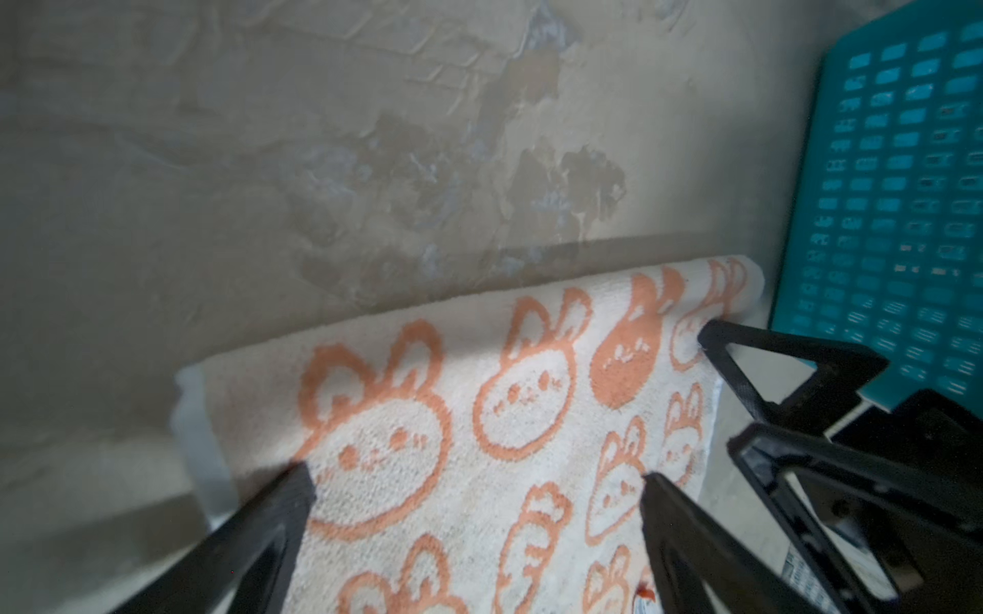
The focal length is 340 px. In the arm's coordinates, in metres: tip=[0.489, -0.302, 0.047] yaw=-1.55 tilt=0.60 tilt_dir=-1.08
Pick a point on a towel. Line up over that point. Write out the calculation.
Towel: pixel (479, 420)
Where the gripper would land: (432, 448)
Error right in the image ~ 0.018 m
Error up in the image ~ 0.004 m
Image right, in the arm's axes = (cos(yaw), sin(yaw)) = (cos(-1.55), sin(-1.55)) = (0.021, -1.000)
Image up, in the arm's axes = (-sin(yaw), cos(yaw)) = (1.000, 0.021)
Move = error right * image right + error up * image up = 0.018 * (0.021, -1.000) + 0.004 * (1.000, 0.021) = (0.004, -0.018) m
New position = tip + move = (0.489, -0.302) + (0.004, -0.018) = (0.493, -0.320) m
Distance to move = sqrt(0.004**2 + (-0.018)**2) = 0.018 m
Lined up to begin with (within 0.02 m)? 0.018 < 0.02, so yes
